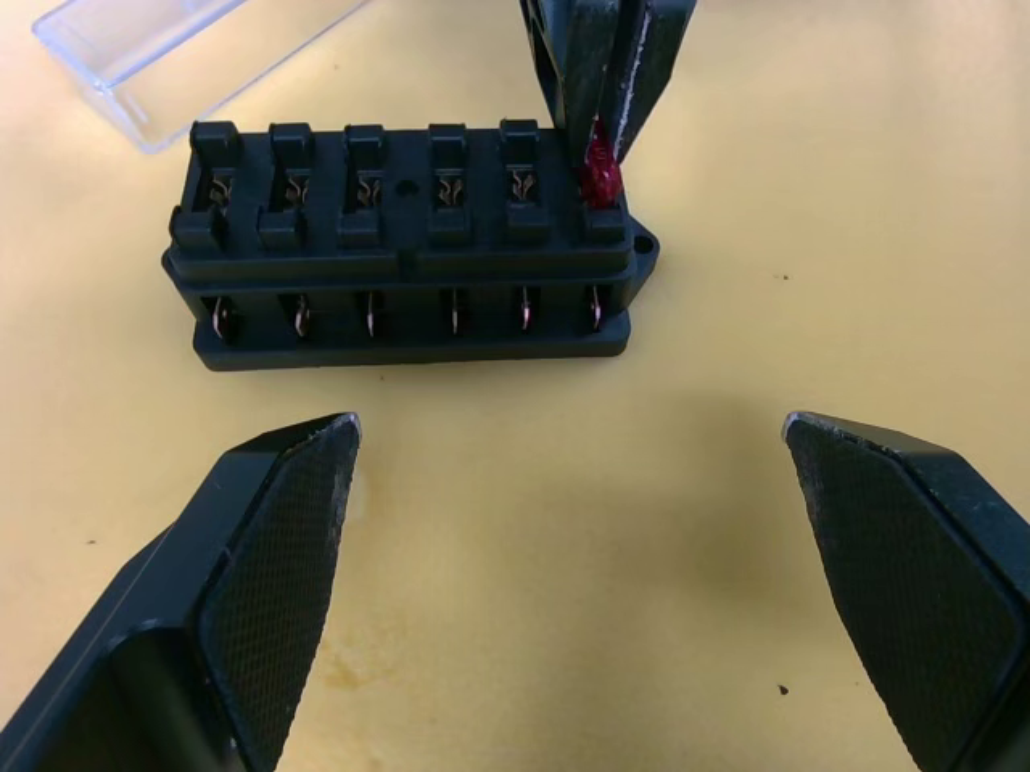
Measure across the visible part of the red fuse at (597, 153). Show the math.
Real size ≈ 1.5 cm
Edges: (595, 121), (603, 208)
Size in pixels = sqrt((603 - 595)^2 + (208 - 121)^2) = 87 px
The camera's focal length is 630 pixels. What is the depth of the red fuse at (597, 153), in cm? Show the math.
Depth = focal length * real size / size in pixels = 630 * 1.5 / 87 = 10.9 cm
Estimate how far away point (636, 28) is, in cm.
9.8
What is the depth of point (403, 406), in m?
0.121
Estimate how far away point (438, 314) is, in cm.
12.0
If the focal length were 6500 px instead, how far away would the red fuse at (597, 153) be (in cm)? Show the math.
Depth = focal length * real size / size in pixels = 6500 * 1.5 / 87 = 112.1 cm
